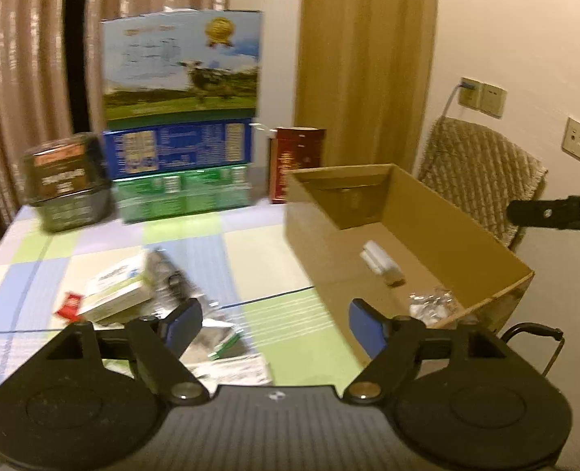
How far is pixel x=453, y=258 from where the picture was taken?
0.429 m.
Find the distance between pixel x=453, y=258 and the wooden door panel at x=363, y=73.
I get 0.612 m.
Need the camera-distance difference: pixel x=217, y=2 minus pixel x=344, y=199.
It's 0.571 m deeper.
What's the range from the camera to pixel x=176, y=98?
It's roughly 0.452 m from the lens.
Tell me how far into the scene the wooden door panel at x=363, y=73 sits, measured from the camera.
Roughly 0.773 m from the viewpoint.
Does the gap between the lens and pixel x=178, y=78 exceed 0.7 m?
No
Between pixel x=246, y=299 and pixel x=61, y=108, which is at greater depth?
It would be pixel x=61, y=108.
